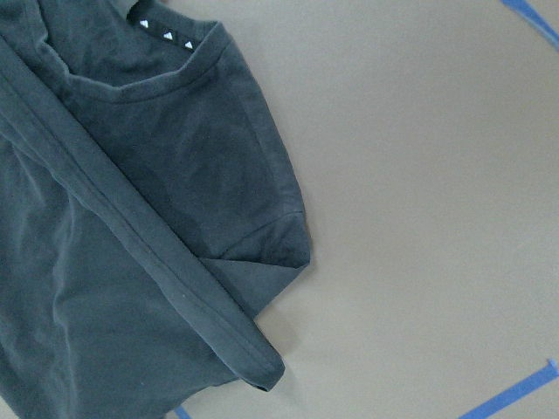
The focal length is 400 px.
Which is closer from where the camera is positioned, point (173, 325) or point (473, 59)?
point (473, 59)

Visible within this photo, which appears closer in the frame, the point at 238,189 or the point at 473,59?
the point at 473,59

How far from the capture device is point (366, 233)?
29.0 cm

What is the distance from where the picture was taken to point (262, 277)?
0.307 meters

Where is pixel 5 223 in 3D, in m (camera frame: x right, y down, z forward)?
(-0.257, 0.014, 0.376)

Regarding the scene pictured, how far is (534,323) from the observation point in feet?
0.882

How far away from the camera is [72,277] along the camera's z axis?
1.162ft

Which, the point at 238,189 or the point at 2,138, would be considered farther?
the point at 2,138

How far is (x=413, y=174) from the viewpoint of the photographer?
27.7cm

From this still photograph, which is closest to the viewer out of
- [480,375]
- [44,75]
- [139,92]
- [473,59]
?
[473,59]

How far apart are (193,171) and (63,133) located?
124 mm

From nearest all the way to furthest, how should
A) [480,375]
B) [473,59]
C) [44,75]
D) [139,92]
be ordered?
[473,59], [480,375], [139,92], [44,75]

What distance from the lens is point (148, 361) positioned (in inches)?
12.77

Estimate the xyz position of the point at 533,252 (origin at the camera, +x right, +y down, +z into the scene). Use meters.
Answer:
(0.165, 0.029, 0.264)

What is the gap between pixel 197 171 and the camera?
316 millimetres

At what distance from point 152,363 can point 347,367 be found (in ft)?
0.506

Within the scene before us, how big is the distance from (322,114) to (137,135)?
15.0 centimetres

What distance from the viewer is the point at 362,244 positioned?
11.49 inches

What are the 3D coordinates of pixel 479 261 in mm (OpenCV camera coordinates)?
(134, 36, 273)

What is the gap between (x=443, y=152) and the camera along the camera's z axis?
0.888ft

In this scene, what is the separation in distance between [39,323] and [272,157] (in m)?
0.274

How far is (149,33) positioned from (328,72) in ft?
0.470

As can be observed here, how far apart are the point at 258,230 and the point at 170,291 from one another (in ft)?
0.284
